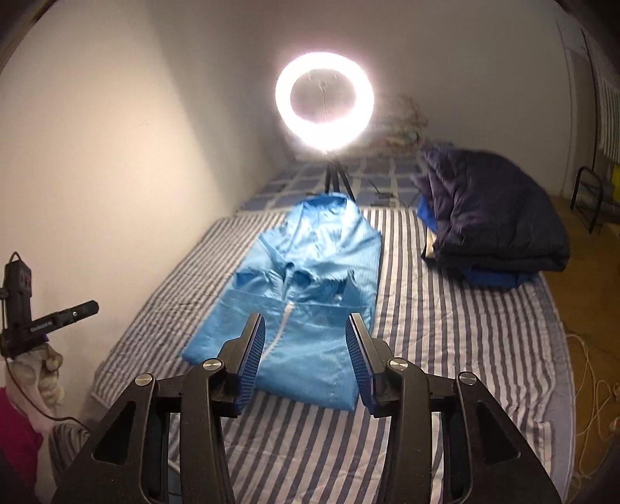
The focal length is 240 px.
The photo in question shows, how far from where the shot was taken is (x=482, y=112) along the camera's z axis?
1.061m

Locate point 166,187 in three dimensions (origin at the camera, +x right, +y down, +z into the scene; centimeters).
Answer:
(-42.8, -22.0, 63.7)

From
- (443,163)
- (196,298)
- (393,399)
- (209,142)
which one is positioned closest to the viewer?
(393,399)

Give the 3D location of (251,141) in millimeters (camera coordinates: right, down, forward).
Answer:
(-242, -547, 1005)

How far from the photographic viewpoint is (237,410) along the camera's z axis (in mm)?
66

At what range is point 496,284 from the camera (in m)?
0.320

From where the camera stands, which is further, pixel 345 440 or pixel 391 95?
pixel 391 95

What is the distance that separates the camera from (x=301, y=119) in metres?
0.593

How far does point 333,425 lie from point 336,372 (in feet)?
0.266

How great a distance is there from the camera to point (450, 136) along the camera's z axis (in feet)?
4.200

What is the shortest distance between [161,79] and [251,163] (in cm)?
57.9

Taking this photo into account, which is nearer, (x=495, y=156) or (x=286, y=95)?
(x=495, y=156)

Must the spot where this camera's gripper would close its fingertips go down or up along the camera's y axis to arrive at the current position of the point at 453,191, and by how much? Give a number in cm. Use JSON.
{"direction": "up", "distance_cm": 15.8}

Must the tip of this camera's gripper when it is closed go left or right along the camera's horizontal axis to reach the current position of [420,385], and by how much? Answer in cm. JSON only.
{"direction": "right", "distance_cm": 3.8}

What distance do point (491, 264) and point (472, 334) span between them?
120 millimetres

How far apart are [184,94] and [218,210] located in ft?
1.568

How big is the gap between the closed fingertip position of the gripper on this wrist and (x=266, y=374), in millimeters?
254

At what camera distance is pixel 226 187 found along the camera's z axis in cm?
89.9

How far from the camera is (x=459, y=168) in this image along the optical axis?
398 mm

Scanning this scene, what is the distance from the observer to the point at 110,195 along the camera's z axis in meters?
0.461

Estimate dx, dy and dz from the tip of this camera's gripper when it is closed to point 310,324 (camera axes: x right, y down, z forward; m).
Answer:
(0.011, 0.075, 0.258)

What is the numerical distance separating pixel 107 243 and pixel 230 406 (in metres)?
0.640

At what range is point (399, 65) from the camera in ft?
3.595

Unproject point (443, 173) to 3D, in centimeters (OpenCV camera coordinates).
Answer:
(28.2, -16.8, 39.6)

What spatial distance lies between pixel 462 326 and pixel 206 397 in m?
0.404

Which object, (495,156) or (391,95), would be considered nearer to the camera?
(495,156)

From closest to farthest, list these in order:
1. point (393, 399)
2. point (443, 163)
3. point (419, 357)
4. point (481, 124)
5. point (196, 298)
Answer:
point (393, 399), point (419, 357), point (443, 163), point (196, 298), point (481, 124)
